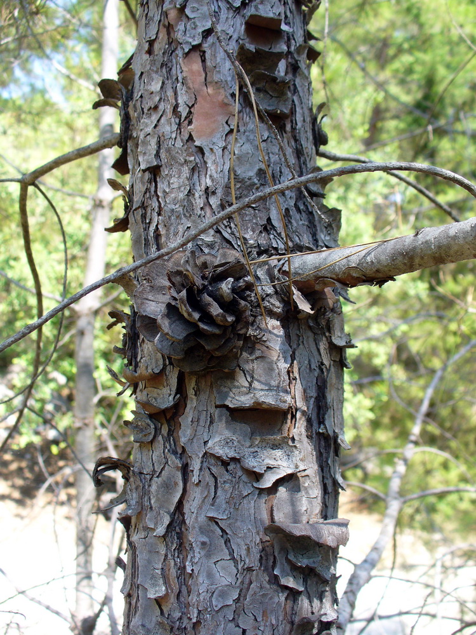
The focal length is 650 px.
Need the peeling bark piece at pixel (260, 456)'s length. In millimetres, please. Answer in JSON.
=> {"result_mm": 56}
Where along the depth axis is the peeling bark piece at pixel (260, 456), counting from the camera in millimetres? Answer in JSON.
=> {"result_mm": 380}
